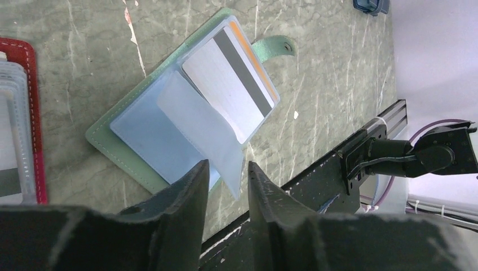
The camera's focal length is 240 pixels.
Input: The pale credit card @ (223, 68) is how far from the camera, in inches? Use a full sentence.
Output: Measured from the camera, the pale credit card @ (223, 68) is 7.7 inches away.
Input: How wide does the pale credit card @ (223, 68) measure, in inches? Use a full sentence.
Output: The width across the pale credit card @ (223, 68) works out to 3.3 inches.
